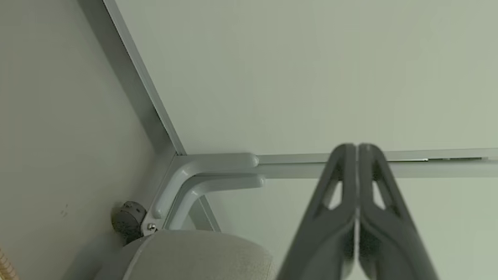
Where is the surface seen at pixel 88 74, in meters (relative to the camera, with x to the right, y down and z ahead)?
(-0.274, -0.116, 0.795)

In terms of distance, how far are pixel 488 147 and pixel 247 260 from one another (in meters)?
0.52

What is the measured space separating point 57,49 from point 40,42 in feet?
0.12

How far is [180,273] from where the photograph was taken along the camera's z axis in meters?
0.69

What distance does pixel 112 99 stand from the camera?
85.4 centimetres

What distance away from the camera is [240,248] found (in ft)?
2.41

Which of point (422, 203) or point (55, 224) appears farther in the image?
point (422, 203)

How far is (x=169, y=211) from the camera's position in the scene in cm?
92.3

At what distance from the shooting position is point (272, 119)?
0.83 meters

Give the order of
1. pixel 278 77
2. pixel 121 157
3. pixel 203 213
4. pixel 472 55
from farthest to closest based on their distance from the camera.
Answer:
pixel 203 213 → pixel 121 157 → pixel 278 77 → pixel 472 55

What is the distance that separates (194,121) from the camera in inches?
34.47

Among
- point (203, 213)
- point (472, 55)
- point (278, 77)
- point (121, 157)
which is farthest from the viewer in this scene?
point (203, 213)

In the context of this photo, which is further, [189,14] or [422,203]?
[422,203]

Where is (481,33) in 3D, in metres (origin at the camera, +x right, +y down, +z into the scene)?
(0.377, -0.176, 0.610)

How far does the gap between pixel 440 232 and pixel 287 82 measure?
55.6 cm

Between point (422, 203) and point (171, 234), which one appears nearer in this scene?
point (171, 234)

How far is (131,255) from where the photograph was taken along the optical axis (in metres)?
0.77

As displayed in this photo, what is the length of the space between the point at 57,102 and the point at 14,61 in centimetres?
9.4

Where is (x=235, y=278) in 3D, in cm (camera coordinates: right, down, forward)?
(-1.9, 22.0, 67.7)

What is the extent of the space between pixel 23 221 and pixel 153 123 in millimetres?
375

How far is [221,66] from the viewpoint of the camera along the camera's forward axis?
770 millimetres

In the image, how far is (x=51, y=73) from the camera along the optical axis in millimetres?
714

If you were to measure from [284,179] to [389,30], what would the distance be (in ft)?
1.40
